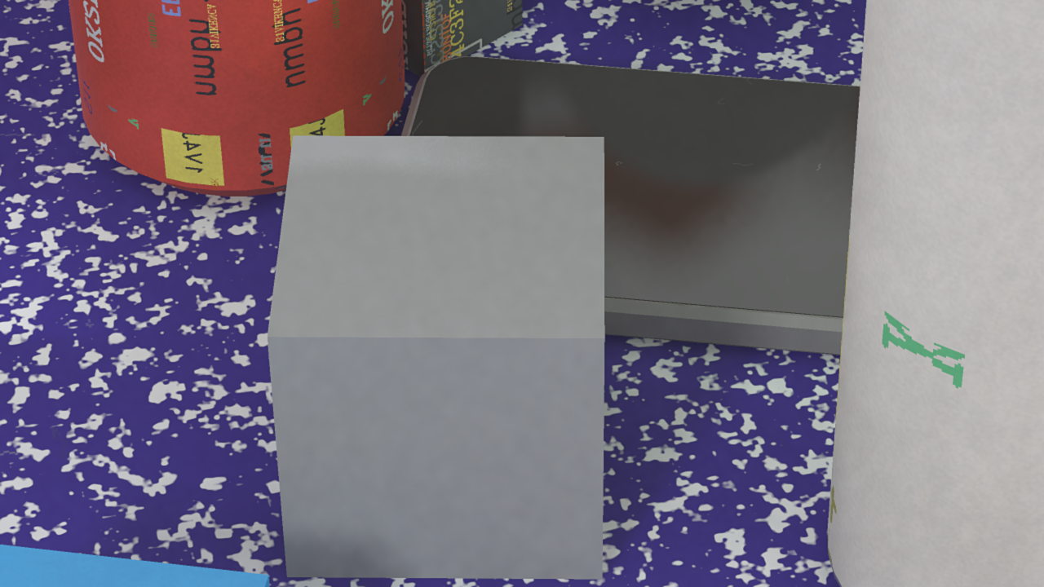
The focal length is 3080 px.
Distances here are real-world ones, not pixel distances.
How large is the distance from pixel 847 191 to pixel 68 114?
0.15 metres

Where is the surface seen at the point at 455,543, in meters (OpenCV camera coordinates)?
(-0.010, 0.039, 0.486)

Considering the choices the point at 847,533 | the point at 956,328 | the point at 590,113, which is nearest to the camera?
the point at 956,328

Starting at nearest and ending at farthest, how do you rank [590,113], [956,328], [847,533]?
[956,328] < [847,533] < [590,113]

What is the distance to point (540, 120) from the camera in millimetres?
571

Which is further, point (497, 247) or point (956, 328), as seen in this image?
point (497, 247)

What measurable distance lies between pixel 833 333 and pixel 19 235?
0.490ft

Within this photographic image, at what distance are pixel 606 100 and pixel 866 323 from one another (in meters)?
0.14

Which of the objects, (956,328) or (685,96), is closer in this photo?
(956,328)

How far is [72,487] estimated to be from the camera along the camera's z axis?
1.665 feet

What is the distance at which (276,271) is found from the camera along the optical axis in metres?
0.47

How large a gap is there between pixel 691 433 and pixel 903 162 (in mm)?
107

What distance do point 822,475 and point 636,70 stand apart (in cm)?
10.8

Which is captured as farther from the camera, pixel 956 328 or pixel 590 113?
pixel 590 113

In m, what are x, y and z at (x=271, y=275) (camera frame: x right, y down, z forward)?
(-0.045, -0.003, 0.550)

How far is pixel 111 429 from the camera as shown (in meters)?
0.52

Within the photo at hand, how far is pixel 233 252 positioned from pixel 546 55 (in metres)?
0.08

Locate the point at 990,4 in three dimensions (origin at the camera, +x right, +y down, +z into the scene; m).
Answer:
(0.060, -0.037, 0.395)

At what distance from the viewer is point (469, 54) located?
0.60 meters

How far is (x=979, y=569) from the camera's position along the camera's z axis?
455 mm

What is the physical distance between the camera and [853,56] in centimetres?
60.0

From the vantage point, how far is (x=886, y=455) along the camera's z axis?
45.4 centimetres

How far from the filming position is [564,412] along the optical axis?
46.8 centimetres
